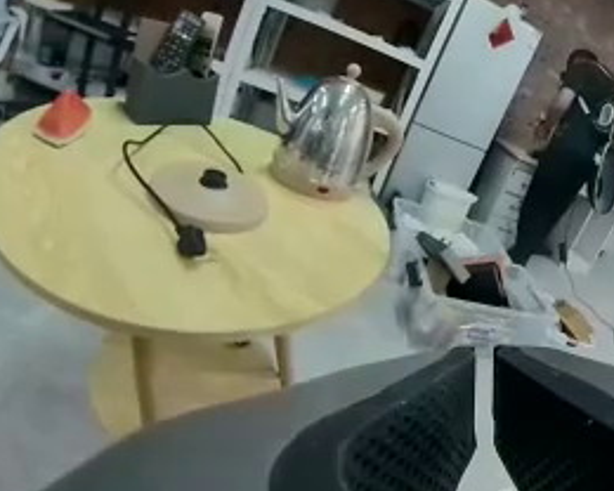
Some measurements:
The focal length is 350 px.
Estimate the real-world distance between the spot at x=329, y=27 and the spot at x=490, y=258. Answer: 1.46 metres.
Find the distance between the spot at x=610, y=128 and the camera. Answer: 1.36 metres.
Judging from the image, how far is the spot at x=591, y=272 from the spot at x=322, y=119? Answer: 3.05 metres.
Tell me the distance between the camera and the spot at x=322, y=119. Answer: 0.57 metres.
In terms of distance to the camera, which is greater: the spot at x=379, y=71 or the spot at x=329, y=27? Answer: The spot at x=379, y=71.
